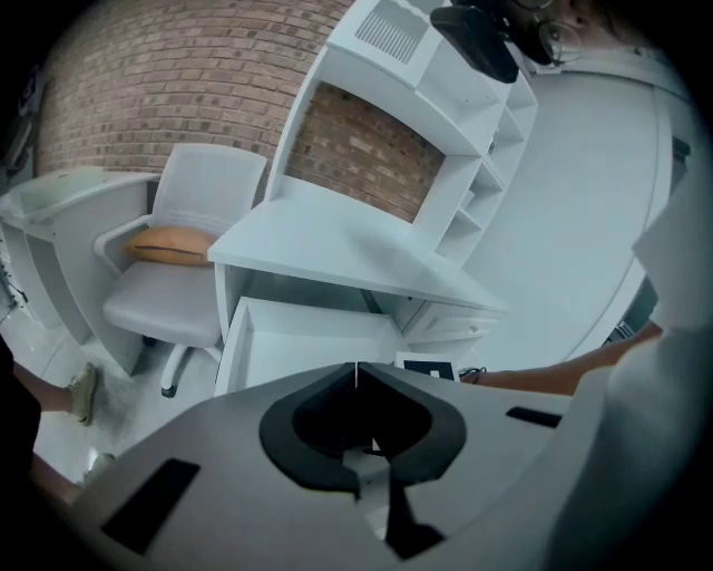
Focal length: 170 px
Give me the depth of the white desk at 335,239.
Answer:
14.4 inches
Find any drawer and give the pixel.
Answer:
319,334
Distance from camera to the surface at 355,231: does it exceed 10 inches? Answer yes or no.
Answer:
yes
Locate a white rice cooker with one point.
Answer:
not in view
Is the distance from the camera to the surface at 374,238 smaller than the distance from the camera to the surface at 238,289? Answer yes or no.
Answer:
no
